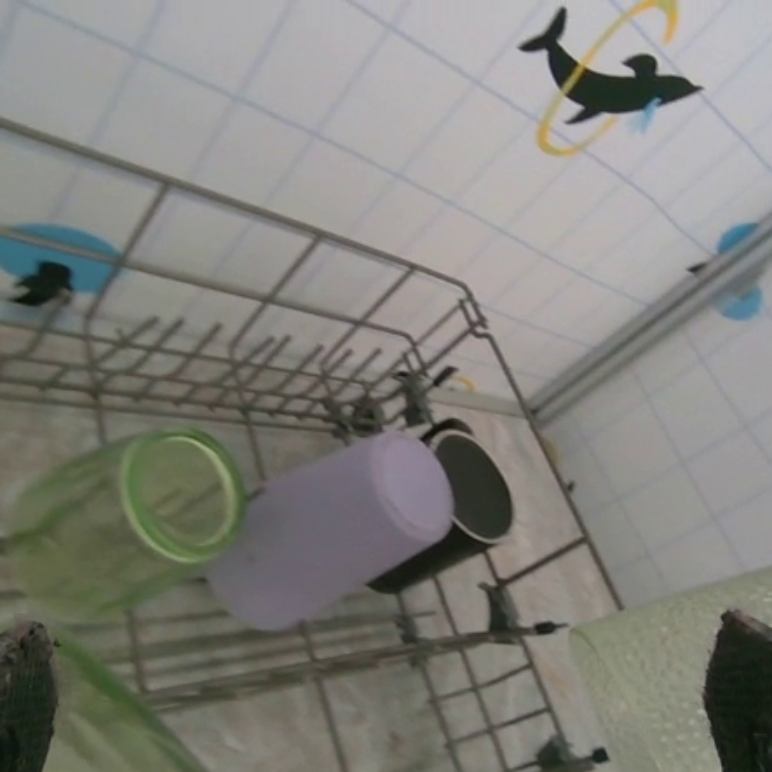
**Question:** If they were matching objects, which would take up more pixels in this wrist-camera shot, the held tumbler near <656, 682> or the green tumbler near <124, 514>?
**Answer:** the held tumbler

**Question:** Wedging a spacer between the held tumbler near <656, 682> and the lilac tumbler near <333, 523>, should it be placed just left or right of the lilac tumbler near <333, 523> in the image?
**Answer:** right

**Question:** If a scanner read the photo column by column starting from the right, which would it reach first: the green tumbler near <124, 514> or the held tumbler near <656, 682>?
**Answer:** the held tumbler

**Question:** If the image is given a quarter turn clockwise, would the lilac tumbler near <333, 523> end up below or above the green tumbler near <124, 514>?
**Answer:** below

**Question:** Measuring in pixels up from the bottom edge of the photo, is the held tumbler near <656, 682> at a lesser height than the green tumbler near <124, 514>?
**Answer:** yes

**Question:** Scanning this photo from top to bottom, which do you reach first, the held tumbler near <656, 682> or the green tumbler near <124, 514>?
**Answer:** the green tumbler

